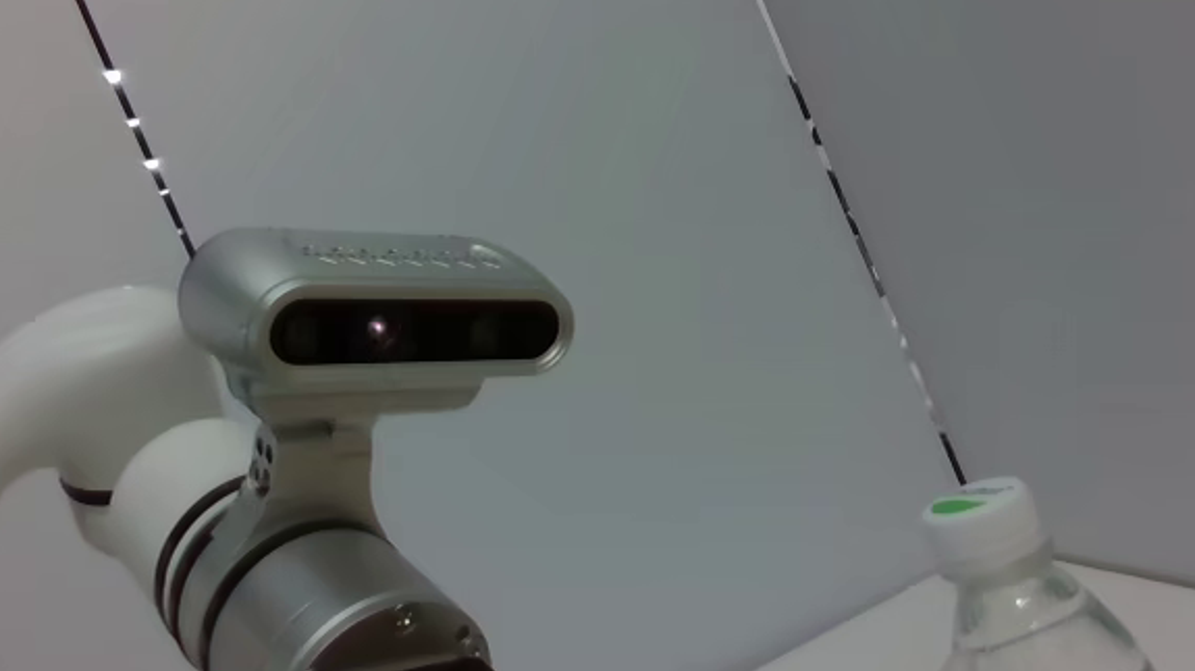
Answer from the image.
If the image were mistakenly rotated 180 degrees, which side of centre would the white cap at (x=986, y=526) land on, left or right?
left
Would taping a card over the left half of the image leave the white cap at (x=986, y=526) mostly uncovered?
yes
